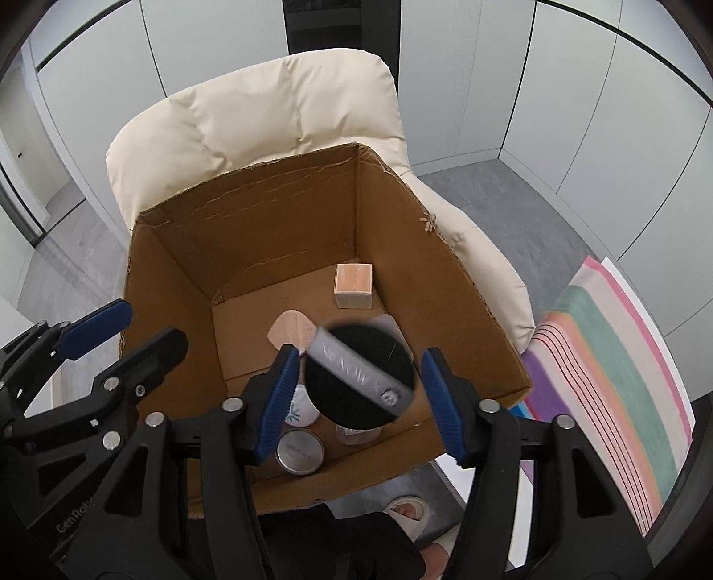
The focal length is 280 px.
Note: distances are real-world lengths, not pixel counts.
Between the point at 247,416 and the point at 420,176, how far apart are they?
131.4 cm

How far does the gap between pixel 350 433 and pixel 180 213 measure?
1.078 feet

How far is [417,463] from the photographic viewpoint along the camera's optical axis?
12.6 cm

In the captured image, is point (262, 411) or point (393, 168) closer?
point (262, 411)

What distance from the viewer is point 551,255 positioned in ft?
3.163

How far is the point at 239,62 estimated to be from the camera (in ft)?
1.714

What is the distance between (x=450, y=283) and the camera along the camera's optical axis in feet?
0.692

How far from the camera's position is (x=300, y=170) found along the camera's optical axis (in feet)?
0.932

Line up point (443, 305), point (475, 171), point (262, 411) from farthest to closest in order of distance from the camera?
point (475, 171), point (443, 305), point (262, 411)

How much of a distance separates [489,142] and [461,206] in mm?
498

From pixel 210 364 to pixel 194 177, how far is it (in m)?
0.281

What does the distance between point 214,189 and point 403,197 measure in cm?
19.9

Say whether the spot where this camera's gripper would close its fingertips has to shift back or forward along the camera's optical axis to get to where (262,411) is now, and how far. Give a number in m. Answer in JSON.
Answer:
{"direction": "back", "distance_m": 0.051}

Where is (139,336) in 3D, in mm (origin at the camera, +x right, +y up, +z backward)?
(-188, -47, -178)

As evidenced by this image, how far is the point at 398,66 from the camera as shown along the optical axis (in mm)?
720

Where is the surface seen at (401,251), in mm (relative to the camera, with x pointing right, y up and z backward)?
(46, 31, -281)

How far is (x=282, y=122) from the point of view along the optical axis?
1.248ft

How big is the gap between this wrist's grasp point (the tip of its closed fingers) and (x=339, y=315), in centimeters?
26.9

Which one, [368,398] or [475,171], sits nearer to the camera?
[368,398]

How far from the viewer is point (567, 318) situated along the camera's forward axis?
33.6 centimetres

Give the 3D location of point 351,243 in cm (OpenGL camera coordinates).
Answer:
(-0.9, 5.9, -42.4)

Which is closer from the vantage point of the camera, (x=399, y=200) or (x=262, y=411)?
(x=262, y=411)

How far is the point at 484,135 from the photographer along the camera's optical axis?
115.7 centimetres

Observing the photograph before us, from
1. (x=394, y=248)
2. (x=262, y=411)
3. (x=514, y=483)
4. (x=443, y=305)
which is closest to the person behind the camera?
(x=514, y=483)

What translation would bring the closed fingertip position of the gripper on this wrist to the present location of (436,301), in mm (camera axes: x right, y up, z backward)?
(71, 18, -114)

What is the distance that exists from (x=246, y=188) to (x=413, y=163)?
1.037 m

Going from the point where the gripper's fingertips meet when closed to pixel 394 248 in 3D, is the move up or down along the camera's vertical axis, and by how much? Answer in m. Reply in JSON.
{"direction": "up", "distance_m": 0.072}
